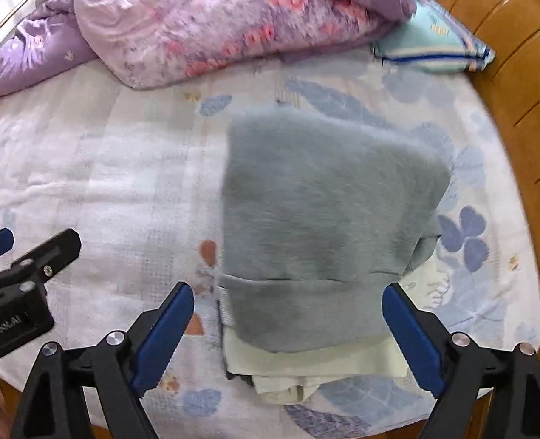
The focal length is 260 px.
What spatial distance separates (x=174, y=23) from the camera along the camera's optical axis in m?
0.456

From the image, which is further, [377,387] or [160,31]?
[160,31]

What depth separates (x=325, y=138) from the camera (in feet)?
0.736

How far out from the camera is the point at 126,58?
48.4 centimetres

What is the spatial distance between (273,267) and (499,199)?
0.606 meters

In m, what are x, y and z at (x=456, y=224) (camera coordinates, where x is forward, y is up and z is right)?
(0.440, -0.012, 0.383)

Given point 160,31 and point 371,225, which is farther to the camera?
point 160,31

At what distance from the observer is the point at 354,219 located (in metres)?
0.230

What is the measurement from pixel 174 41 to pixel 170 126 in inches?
8.14

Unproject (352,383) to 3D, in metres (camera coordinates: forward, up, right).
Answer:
(0.358, -0.275, 0.132)

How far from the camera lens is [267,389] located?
30.0 centimetres

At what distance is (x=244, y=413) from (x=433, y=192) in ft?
1.413

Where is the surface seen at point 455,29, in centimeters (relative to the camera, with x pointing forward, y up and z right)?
(51.1, 61.3, 58.5)

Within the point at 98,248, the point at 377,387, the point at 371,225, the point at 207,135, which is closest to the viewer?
the point at 371,225

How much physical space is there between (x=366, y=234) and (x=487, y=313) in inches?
16.92

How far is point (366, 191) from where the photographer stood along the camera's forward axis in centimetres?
23.0

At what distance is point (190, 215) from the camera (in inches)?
17.19

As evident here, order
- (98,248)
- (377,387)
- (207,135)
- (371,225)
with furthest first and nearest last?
(207,135) → (98,248) → (377,387) → (371,225)

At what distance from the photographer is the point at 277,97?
52.2 cm

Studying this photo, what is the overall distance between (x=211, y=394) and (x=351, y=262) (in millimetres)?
321

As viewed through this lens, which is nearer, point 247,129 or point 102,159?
point 247,129

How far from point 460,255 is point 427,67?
0.534 meters

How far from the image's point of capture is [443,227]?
1.437ft
